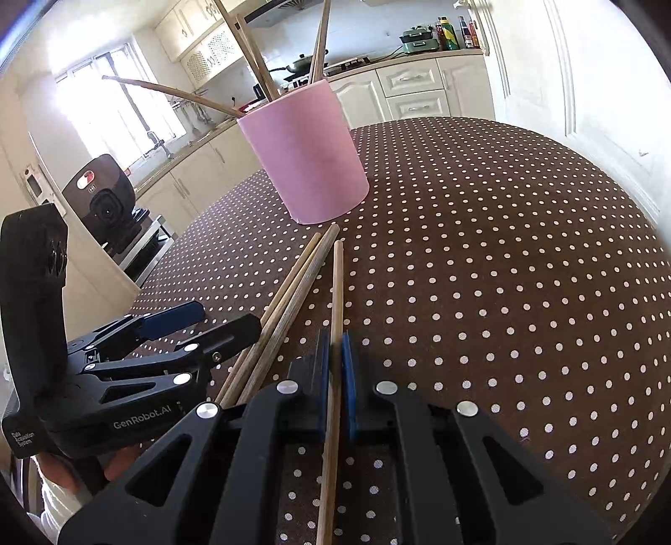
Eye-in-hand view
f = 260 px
For this image, determine the depth of the single chopstick @ (336, 293).

I'd estimate 147 millimetres.

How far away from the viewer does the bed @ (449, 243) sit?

I can't answer that: there isn't a bed in the photo.

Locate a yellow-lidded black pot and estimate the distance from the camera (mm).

No yellow-lidded black pot in view, so I can't say.

Find the pink holder. Give the pixel, then the depth in mm.

(308, 161), 178 millimetres

